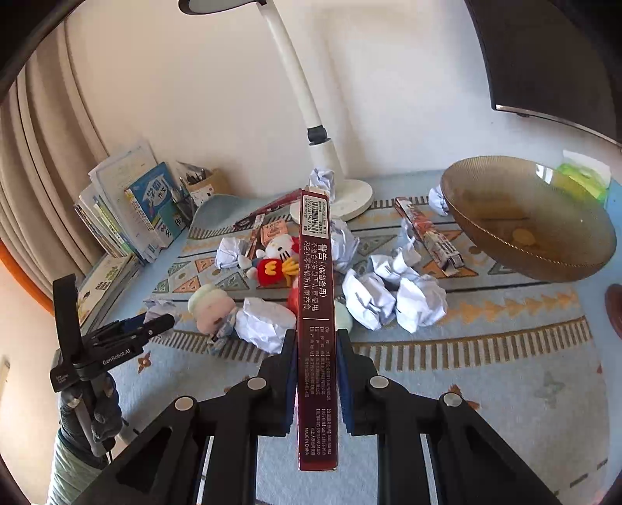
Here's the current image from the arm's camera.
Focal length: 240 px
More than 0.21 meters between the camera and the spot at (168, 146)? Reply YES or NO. YES
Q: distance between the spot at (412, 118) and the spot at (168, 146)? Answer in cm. 61.1 centimeters
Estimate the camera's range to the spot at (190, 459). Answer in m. 0.046 meters
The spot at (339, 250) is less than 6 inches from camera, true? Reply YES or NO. NO
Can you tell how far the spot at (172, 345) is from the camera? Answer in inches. 11.7 inches
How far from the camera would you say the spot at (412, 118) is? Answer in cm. 35.9 centimeters
